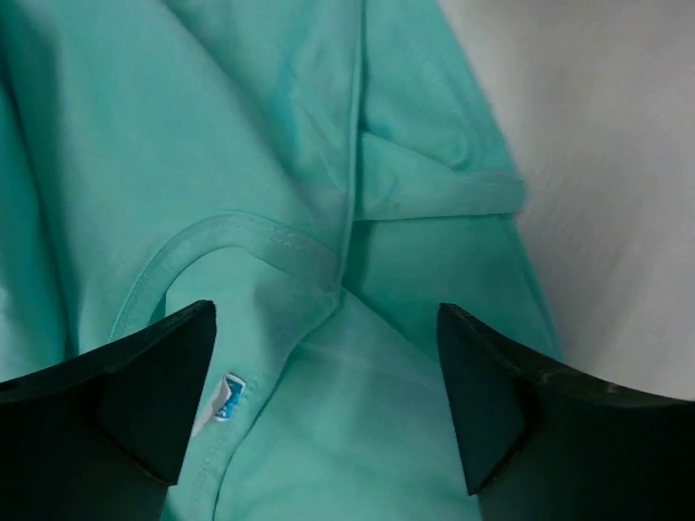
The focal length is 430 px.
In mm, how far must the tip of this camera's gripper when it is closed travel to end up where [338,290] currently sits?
52

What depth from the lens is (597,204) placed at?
0.18 metres

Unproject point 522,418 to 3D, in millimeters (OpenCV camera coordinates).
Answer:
(34, 29, 78)

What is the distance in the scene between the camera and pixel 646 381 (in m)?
0.19

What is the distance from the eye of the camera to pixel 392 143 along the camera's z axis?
0.19 m

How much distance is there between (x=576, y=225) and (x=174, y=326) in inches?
6.55

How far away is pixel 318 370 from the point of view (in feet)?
0.69

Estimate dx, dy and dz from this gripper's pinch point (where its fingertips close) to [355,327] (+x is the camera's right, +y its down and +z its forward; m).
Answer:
(0.013, 0.013, 0.055)

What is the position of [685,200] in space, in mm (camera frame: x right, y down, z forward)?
(145, -27, 176)

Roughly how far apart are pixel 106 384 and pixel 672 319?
21.3cm

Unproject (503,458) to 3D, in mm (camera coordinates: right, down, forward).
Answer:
(34, 41, 89)

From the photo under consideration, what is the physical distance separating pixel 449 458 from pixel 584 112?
6.61 inches

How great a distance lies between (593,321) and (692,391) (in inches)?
2.00

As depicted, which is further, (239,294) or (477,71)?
(239,294)

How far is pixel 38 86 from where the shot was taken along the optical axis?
0.20 metres

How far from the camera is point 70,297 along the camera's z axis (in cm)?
21.9

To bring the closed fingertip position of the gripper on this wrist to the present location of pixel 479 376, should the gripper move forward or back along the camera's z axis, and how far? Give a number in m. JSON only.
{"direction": "back", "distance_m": 0.046}

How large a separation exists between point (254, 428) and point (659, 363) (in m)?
0.19

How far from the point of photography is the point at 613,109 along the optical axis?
0.580 feet

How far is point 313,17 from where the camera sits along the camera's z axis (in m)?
0.19

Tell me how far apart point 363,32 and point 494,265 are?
12.0 cm

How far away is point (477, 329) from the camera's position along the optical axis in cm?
11.4

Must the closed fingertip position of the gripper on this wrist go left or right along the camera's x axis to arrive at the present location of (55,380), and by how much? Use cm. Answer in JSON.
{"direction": "left", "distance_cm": 4.8}
